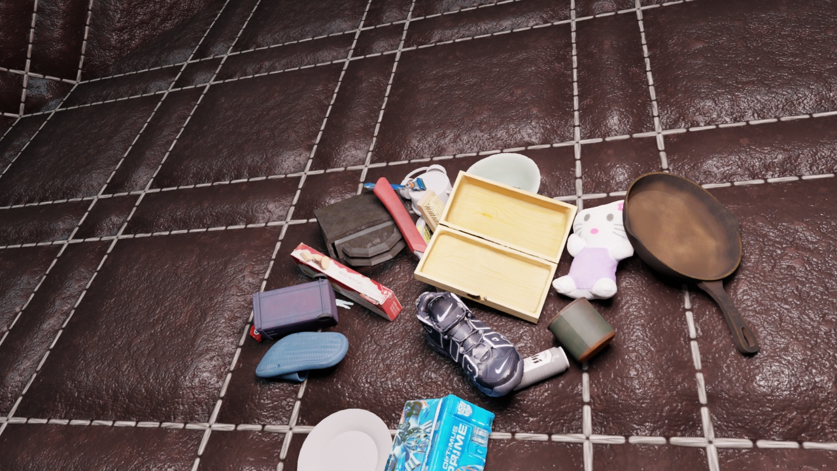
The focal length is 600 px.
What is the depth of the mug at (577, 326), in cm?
102.9
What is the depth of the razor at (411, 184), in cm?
134.1
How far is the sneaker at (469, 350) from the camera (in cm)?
102.9
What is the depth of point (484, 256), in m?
1.136
